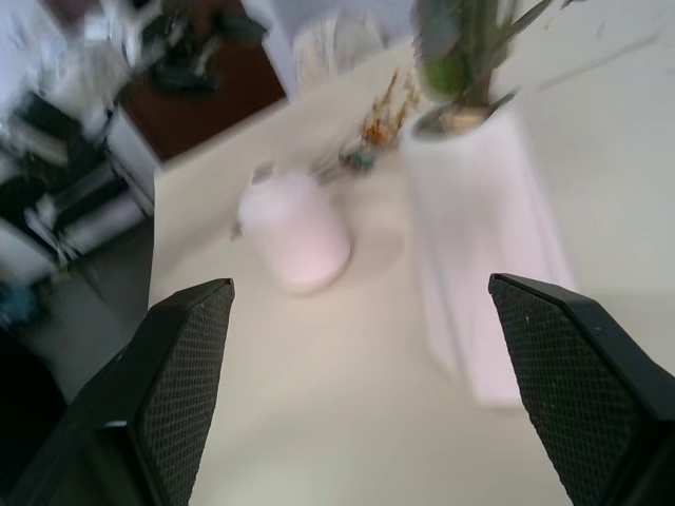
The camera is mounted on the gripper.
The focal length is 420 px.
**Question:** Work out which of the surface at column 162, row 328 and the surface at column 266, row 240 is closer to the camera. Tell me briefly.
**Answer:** That would be the surface at column 162, row 328.

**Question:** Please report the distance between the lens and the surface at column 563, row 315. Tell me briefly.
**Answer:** Estimated at 7.3 cm.

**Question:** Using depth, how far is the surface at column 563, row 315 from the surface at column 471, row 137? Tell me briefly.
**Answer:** I get 9.7 cm.

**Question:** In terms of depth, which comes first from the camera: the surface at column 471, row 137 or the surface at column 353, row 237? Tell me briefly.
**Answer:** Going with the surface at column 471, row 137.

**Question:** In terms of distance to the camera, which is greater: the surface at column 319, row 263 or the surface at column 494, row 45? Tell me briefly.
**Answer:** The more distant is the surface at column 319, row 263.

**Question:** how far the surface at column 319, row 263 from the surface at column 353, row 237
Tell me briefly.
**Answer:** I get 6.3 cm.

